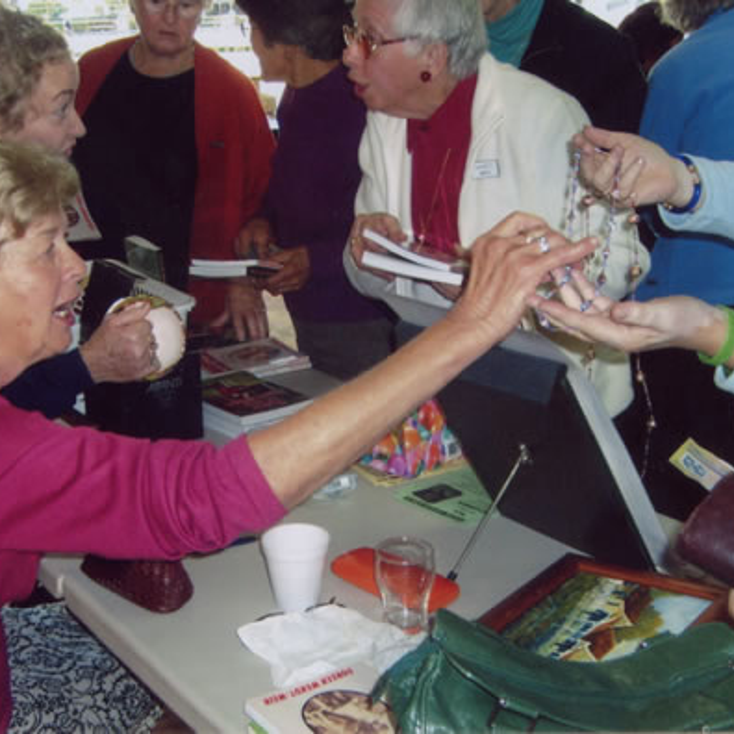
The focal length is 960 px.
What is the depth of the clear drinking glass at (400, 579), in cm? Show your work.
Edge pixels: (402, 536), (409, 633)
Actual size ≈ 14.8 cm
Size in pixels = sqrt((409 - 402)^2 + (633 - 536)^2) = 97 px
Depth = focal length * actual size / size in pixels = 960 * 14.8 / 97 = 146.5 cm
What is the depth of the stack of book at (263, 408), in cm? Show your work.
Edge pixels: (203, 420), (309, 397)
Actual size ≈ 25.5 cm
Size in pixels = sqrt((309 - 203)^2 + (420 - 397)^2) = 108 px
Depth = focal length * actual size / size in pixels = 960 * 25.5 / 108 = 226.7 cm
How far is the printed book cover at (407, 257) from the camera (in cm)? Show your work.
Edge pixels: (363, 236), (464, 274)
Actual size ≈ 20.4 cm
Size in pixels = sqrt((464 - 363)^2 + (274 - 236)^2) = 108 px
Depth = focal length * actual size / size in pixels = 960 * 20.4 / 108 = 181.3 cm
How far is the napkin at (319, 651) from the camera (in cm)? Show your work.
Edge pixels: (259, 659), (418, 635)
Actual size ≈ 23.3 cm
Size in pixels = sqrt((418 - 259)^2 + (659 - 635)^2) = 161 px
Depth = focal length * actual size / size in pixels = 960 * 23.3 / 161 = 138.9 cm
